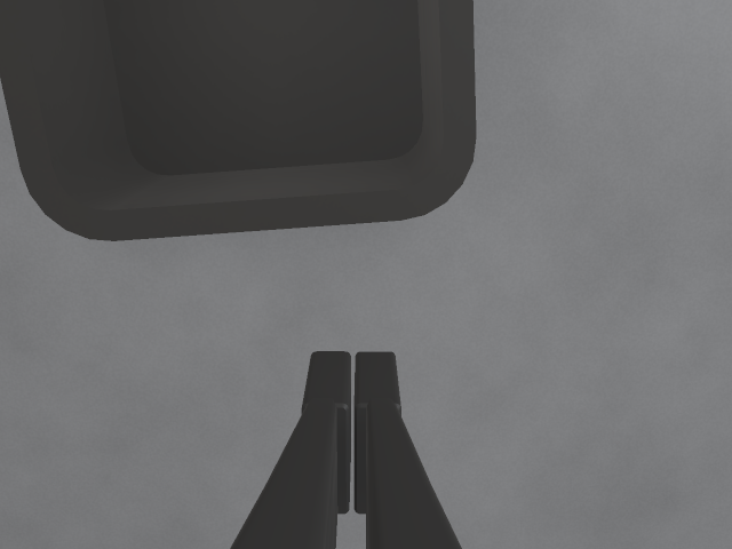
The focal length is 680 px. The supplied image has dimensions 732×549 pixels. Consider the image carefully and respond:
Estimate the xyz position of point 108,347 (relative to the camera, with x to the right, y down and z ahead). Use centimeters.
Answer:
(-7.4, 2.1, 19.6)

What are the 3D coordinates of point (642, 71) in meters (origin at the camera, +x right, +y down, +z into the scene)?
(0.071, -0.052, 0.175)

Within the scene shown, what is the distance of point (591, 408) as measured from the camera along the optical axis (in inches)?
7.99

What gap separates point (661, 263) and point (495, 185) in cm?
5.2

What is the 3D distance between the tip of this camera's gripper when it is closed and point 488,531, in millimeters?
110

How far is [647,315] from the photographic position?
0.194 m

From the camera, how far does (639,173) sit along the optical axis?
182 mm

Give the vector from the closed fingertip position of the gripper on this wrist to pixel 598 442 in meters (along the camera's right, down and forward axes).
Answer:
(0.073, 0.027, 0.076)

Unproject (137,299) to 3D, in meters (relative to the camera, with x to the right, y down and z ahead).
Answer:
(-0.064, 0.007, 0.192)

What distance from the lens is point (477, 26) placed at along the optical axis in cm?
17.1

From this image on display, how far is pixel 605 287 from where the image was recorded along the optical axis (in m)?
0.192

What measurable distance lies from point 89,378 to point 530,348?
0.128 meters

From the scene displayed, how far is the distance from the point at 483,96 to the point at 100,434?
147mm

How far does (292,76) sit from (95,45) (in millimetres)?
46

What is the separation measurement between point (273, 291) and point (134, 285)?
0.039 metres

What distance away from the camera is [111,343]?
196 millimetres

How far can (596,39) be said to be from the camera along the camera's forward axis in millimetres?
172

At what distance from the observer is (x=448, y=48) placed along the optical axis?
5.01 inches

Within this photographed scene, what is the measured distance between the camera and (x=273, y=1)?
166mm

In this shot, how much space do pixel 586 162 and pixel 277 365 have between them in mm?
103
